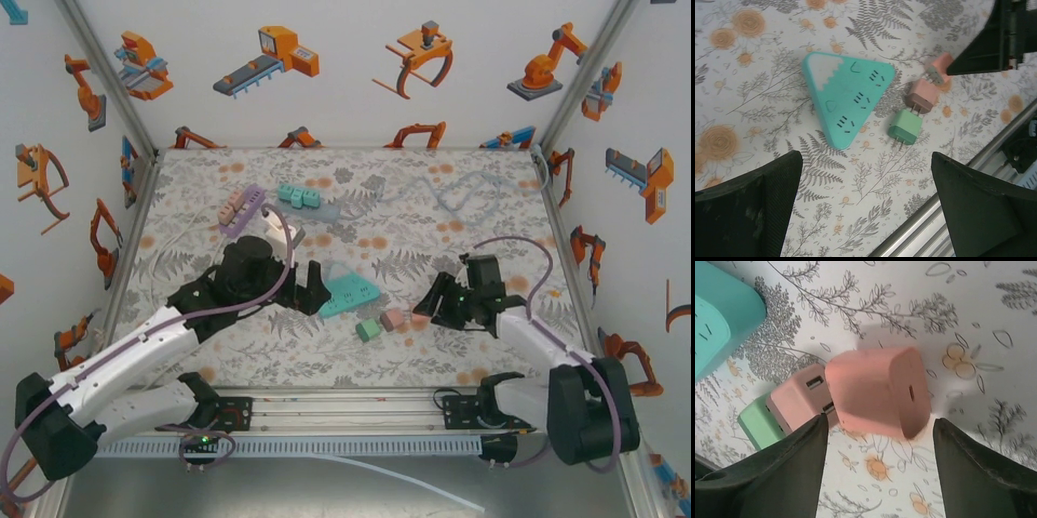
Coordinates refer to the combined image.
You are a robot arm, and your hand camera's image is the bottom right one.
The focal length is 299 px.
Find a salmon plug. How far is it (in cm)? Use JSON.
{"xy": [879, 389], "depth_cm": 13.3}
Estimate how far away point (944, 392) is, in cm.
14.7
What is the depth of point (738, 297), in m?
0.186
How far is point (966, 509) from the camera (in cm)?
9.0
